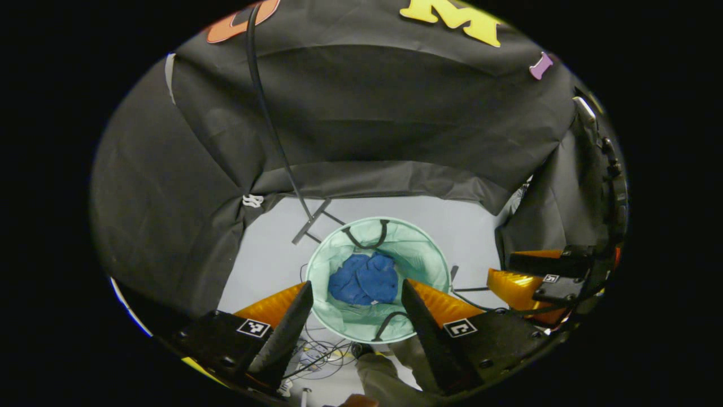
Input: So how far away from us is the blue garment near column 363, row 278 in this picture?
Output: The blue garment near column 363, row 278 sits about 560 mm away.
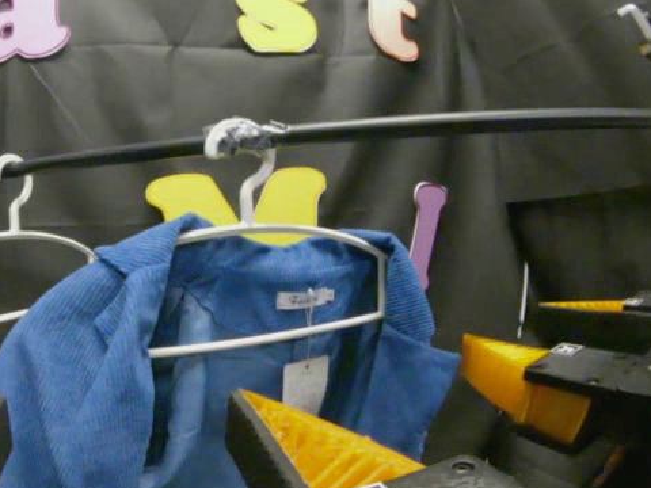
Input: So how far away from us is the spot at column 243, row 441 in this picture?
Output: The spot at column 243, row 441 sits about 131 mm away.
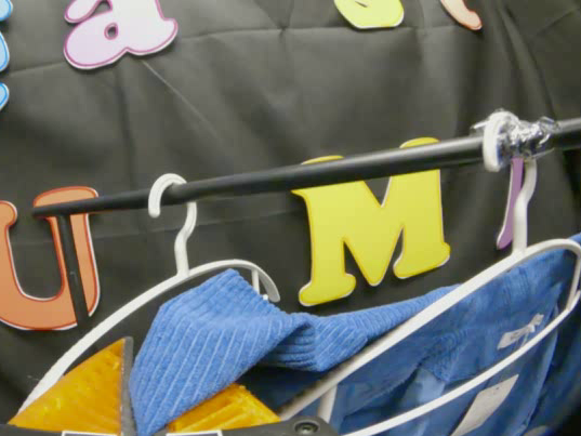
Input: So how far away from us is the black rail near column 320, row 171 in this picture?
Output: The black rail near column 320, row 171 sits about 205 mm away.
